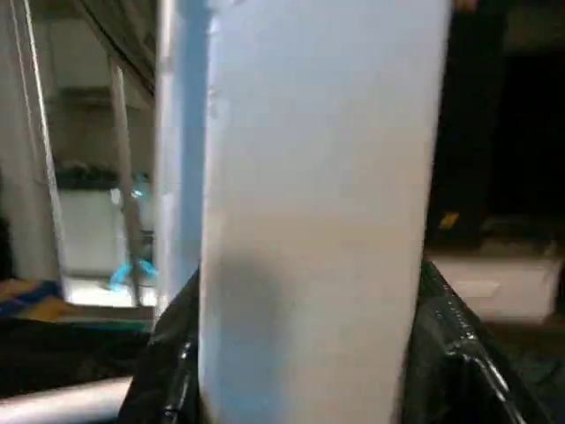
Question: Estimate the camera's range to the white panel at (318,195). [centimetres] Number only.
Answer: 6.9

